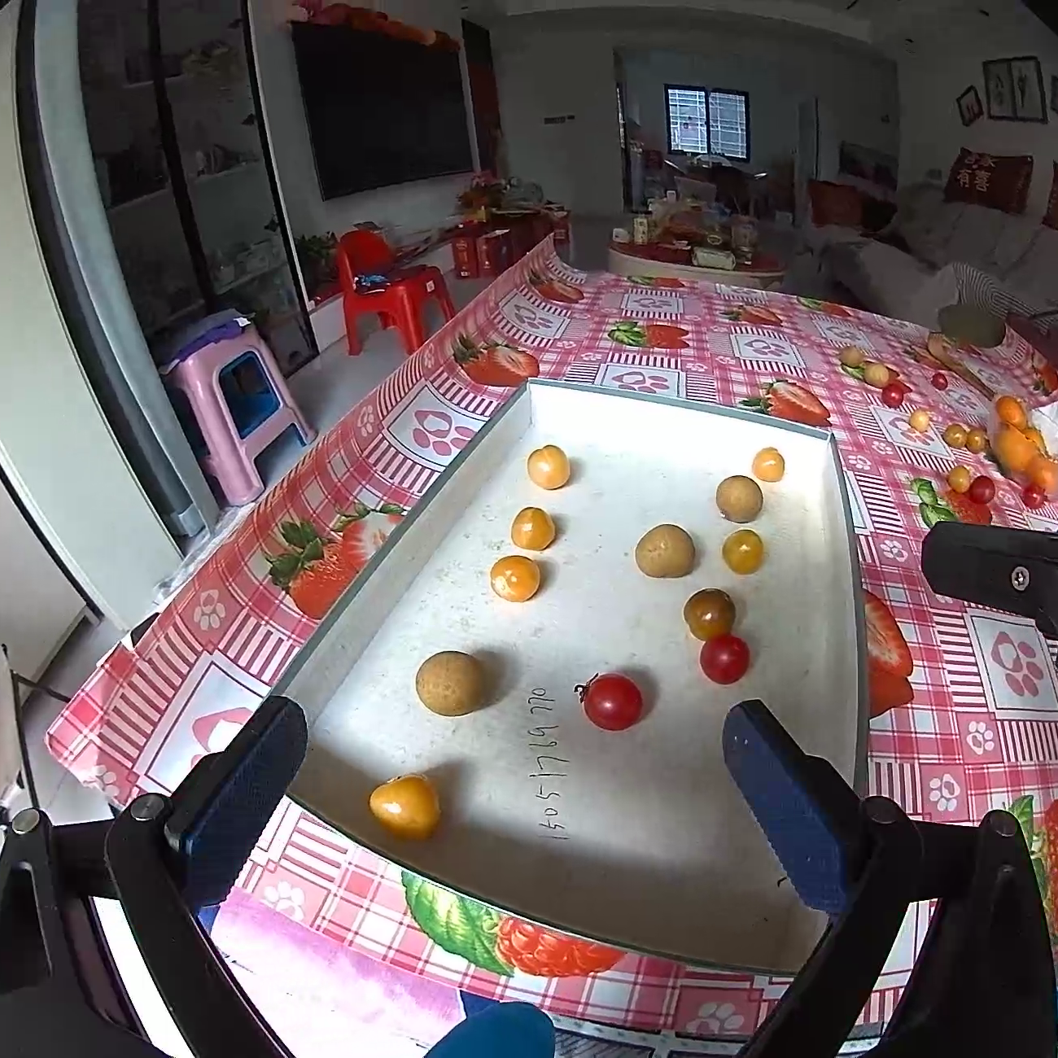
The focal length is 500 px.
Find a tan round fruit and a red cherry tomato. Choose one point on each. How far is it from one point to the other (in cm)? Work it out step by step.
Tan round fruit: at (450, 677), depth ≈ 18.0 cm
Red cherry tomato: at (613, 699), depth ≈ 17.4 cm
Gap in the image plane ≈ 6.0 cm
Depth gap = 18.0 − 17.4 = 0.6 cm
Distance = √(gap in the image plane² + depth gap²) = √(6.0² + 0.6²) = 6.0 cm
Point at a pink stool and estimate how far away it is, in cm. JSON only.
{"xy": [238, 424], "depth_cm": 130.1}
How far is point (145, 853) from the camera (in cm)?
4.9
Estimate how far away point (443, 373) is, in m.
0.373
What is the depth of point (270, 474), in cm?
137.8
